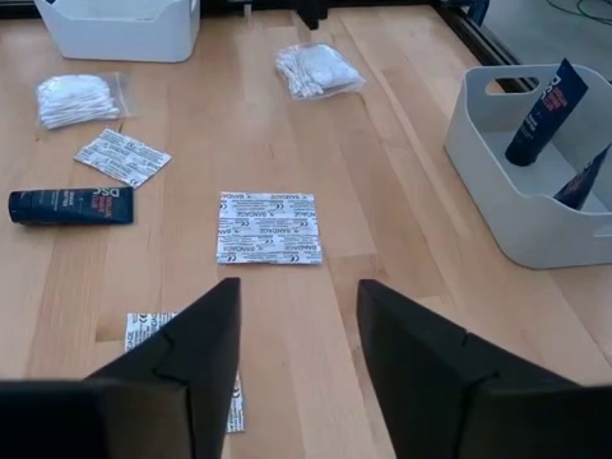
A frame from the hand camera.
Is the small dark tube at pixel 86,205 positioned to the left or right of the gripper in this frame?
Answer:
left
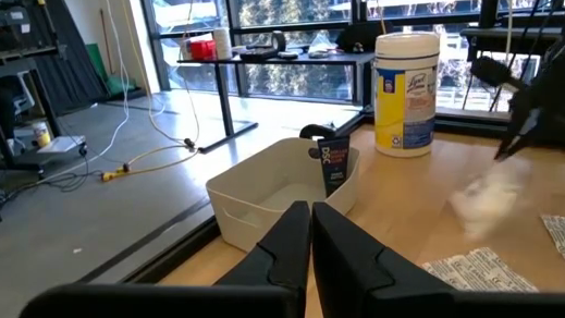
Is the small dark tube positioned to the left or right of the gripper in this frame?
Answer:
right
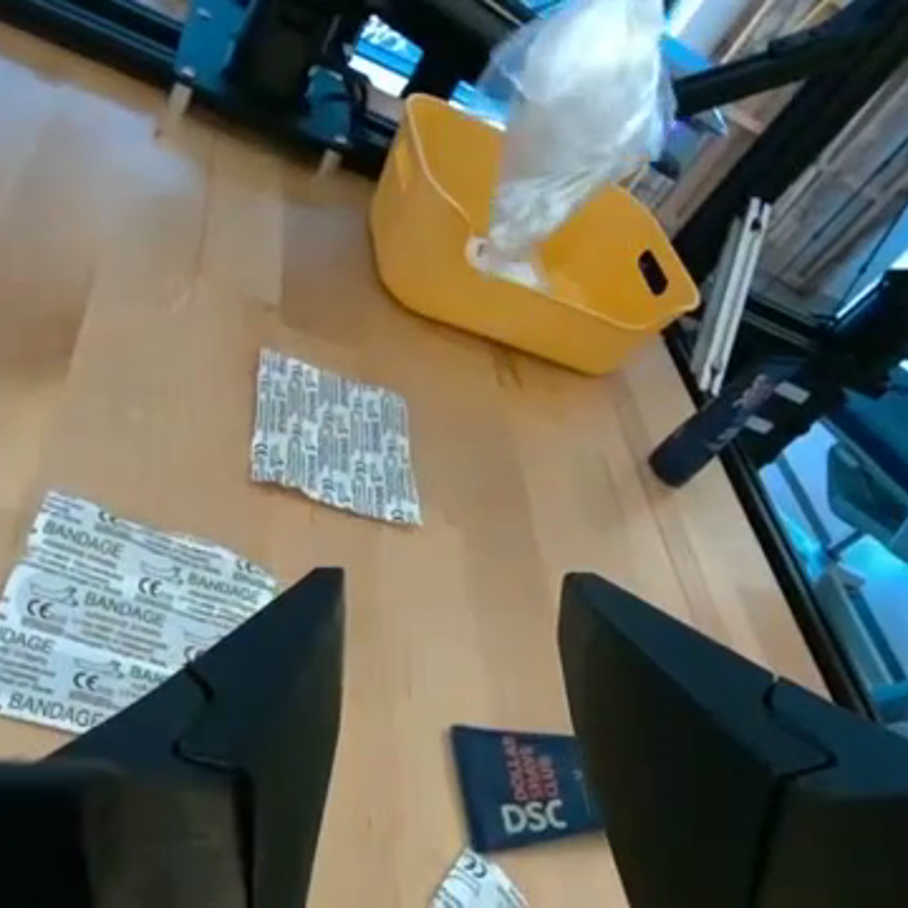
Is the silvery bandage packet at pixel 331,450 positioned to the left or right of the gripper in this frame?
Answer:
left
